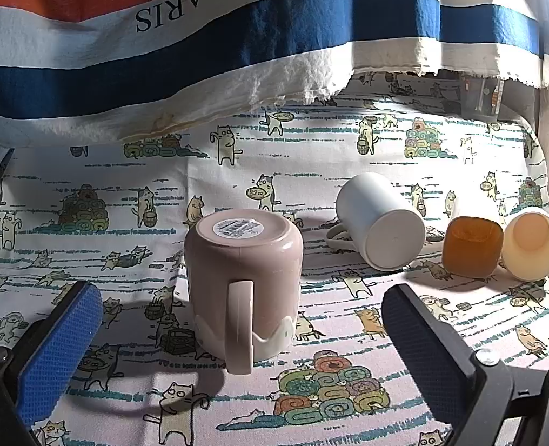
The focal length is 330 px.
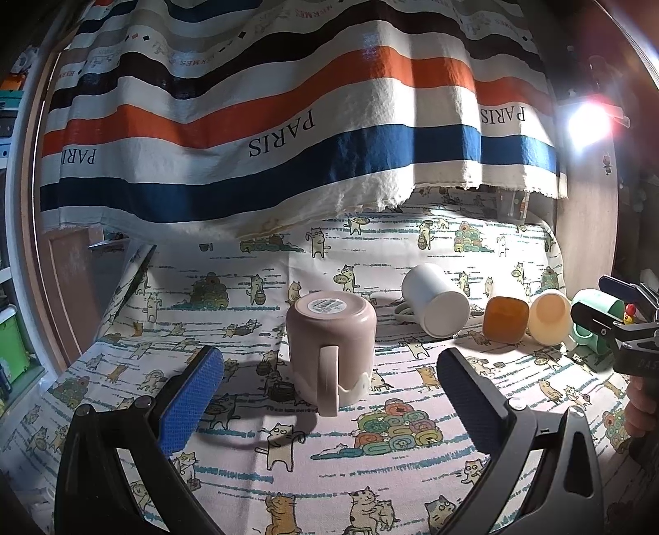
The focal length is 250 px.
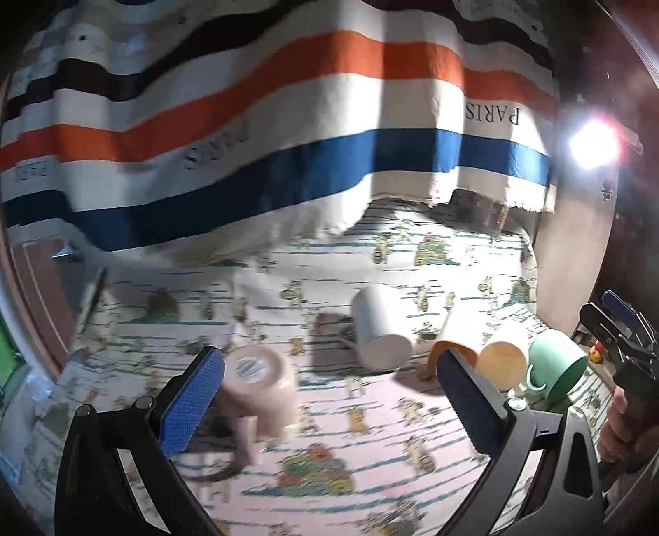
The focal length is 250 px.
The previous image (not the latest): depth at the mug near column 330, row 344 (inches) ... 7.7
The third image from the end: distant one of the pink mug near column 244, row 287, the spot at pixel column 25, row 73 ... spot at pixel column 25, row 73
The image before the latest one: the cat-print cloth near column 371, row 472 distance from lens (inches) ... 5.7
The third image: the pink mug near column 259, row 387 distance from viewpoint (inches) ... 7.8
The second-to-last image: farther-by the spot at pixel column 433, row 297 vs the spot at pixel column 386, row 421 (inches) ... 4.3
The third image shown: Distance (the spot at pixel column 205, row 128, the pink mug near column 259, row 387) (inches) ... 13.3
